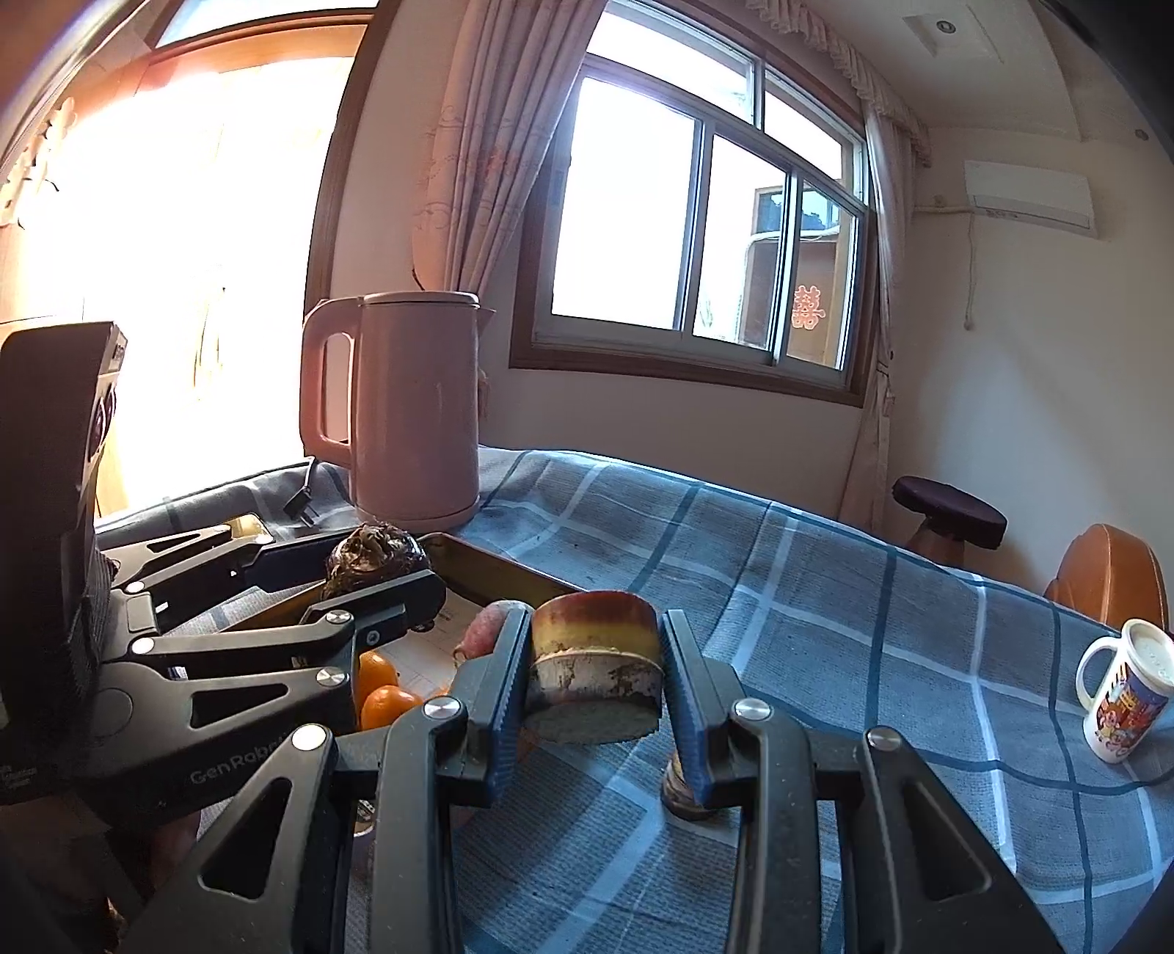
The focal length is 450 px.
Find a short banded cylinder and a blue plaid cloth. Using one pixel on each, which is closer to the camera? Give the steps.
Short banded cylinder: pixel (595, 665), depth ≈ 9.3 cm
Blue plaid cloth: pixel (808, 588), depth ≈ 34.5 cm
Comparison: 9.3 < 34.5
Closer: short banded cylinder
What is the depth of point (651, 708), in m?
0.094
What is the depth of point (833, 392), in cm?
186.3
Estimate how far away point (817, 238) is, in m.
1.653
